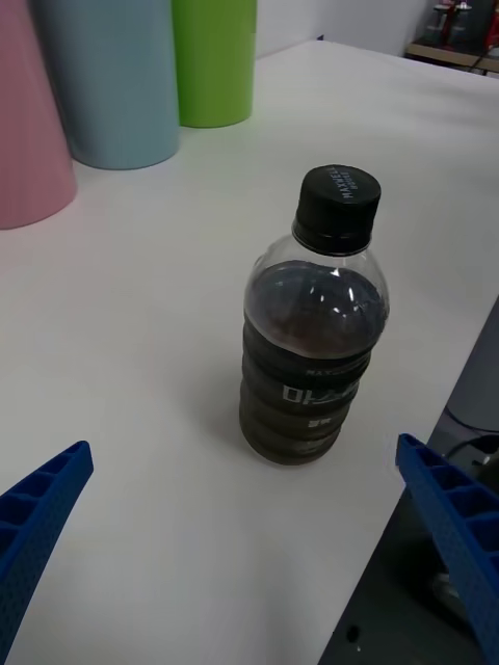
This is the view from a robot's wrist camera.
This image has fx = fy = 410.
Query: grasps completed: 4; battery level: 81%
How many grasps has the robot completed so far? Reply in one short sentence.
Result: The robot has completed 4 grasps.
Query: between the spot at (113, 611) and the spot at (395, 443) which is further from camera
Result: It's the spot at (395, 443).
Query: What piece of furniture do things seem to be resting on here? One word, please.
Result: Table
Query: the bottle at pixel (312, 333) or the spot at (82, 175) nearer to camera
Result: Looks like the bottle at pixel (312, 333).
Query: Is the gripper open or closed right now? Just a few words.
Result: It's wide open
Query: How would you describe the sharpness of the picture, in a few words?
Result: Slightly soft, but clear enough
